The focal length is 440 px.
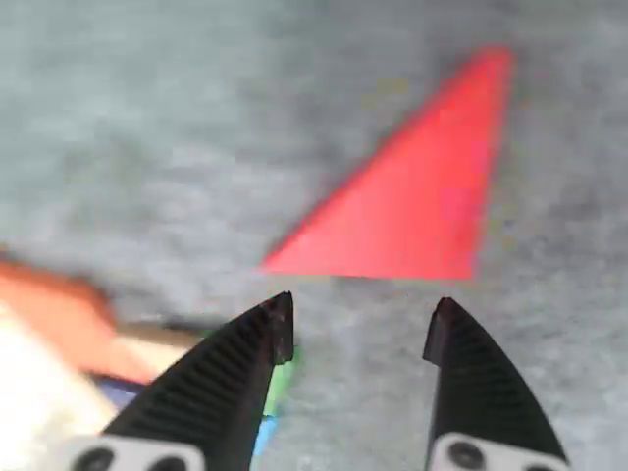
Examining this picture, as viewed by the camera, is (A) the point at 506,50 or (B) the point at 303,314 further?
(B) the point at 303,314

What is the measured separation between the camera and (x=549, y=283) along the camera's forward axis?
0.15 metres

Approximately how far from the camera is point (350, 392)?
0.19 m

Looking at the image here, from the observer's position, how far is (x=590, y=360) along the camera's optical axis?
0.17 metres

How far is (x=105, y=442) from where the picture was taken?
7.2 cm

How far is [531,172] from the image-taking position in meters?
0.13

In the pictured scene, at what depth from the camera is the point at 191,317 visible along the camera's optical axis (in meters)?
0.17

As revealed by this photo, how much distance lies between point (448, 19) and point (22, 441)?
0.26 metres

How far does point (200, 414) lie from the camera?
8.3cm

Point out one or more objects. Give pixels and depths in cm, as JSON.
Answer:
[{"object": "red triangle", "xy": [413, 211], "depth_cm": 14.0}]

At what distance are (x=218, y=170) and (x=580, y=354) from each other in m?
0.15

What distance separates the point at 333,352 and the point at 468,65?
0.377ft

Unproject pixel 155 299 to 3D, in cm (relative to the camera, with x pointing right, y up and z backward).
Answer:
(-5.7, -2.6, -16.7)

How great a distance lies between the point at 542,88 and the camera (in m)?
0.12

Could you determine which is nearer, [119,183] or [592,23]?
[592,23]

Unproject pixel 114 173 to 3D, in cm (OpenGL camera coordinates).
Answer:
(-6.0, 1.8, -13.8)

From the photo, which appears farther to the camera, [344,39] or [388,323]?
[388,323]

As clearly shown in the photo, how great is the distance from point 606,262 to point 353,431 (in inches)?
4.96
